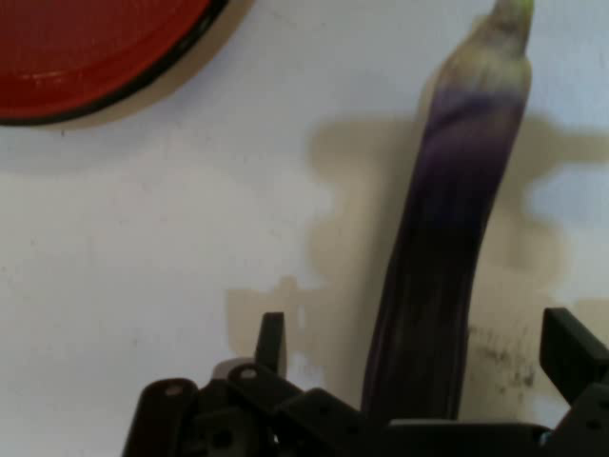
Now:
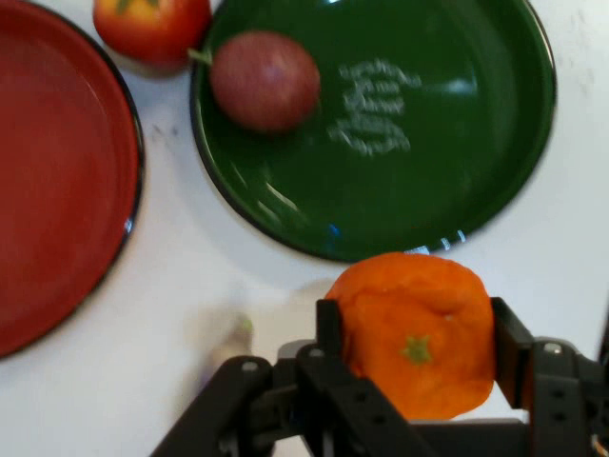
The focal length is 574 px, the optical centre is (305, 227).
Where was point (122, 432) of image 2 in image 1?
[309, 199]
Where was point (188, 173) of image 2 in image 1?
out of view
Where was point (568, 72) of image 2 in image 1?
out of view
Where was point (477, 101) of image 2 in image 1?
out of view
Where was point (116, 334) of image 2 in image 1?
[287, 56]
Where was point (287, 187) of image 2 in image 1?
out of view
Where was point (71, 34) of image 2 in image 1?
out of view
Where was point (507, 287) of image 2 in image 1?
out of view
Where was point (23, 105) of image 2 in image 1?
out of view
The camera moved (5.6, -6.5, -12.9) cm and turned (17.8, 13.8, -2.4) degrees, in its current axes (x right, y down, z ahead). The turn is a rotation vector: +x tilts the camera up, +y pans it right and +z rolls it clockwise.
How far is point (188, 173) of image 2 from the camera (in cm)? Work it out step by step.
Match in image 1: out of view, so can't triangulate
Estimated depth: about 38.3 cm
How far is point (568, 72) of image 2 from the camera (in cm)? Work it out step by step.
Match in image 1: out of view, so can't triangulate
Estimated depth: about 38.4 cm
